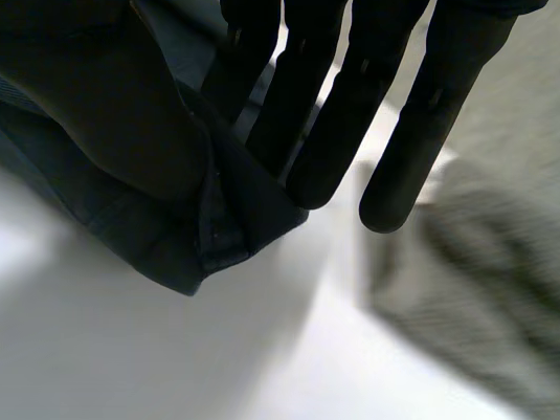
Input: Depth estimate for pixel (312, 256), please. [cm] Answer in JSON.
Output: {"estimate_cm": 23.0}
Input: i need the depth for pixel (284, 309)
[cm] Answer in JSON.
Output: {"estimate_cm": 18.8}
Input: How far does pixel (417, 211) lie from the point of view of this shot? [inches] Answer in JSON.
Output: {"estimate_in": 11.9}
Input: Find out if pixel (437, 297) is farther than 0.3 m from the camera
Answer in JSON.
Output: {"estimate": false}
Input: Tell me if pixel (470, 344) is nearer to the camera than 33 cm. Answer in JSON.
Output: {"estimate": true}
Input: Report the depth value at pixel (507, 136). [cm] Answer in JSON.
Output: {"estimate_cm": 59.6}
